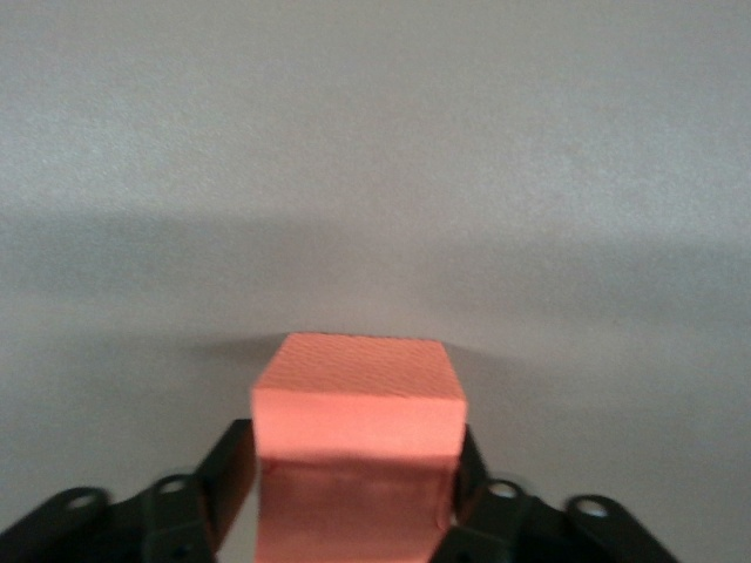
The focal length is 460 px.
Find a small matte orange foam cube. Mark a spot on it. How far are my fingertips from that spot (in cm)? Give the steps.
Where the fingertips would meet: pixel (350, 458), depth ≈ 16.4 cm
Small matte orange foam cube: pixel (360, 415), depth ≈ 12.7 cm
Ahead = object depth - fingertip depth = 12.7 - 16.4 = -3.7 cm
Right of the fingertips ≈ 0.5 cm
Down from the fingertips ≈ -2.6 cm
Straight-line distance = √(ahead² + right² + down²) = √((-3.7)² + 0.5² + (-2.6)²) = 4.5 cm
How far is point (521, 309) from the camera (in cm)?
17.5
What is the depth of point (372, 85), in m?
0.164
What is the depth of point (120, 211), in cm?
17.3
